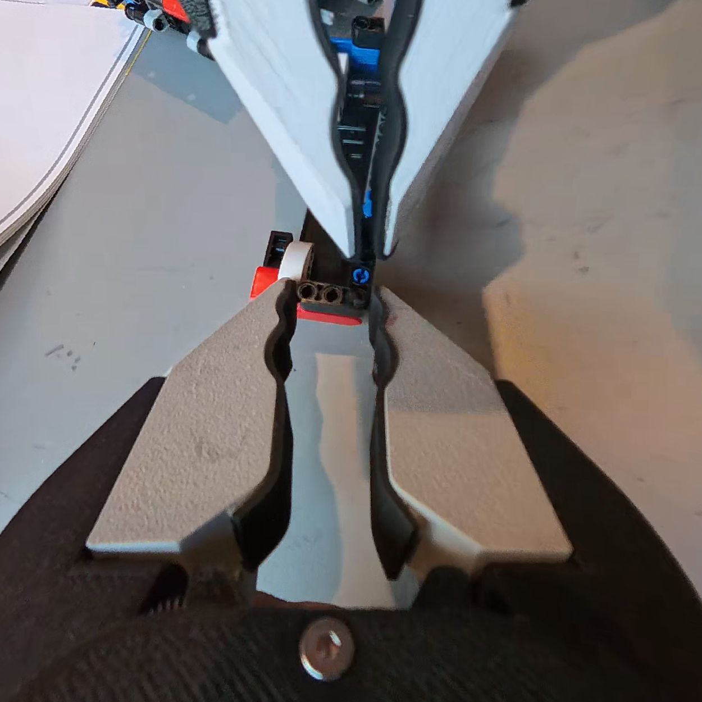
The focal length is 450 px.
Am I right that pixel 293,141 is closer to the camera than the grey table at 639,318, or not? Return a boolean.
true
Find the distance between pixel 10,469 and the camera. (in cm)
about 17.1 centimetres
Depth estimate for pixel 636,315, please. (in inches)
about 6.1 inches
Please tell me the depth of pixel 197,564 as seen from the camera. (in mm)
about 64 millimetres
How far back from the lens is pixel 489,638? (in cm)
about 5.3 centimetres
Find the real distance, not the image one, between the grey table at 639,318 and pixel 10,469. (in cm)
about 23.5 centimetres
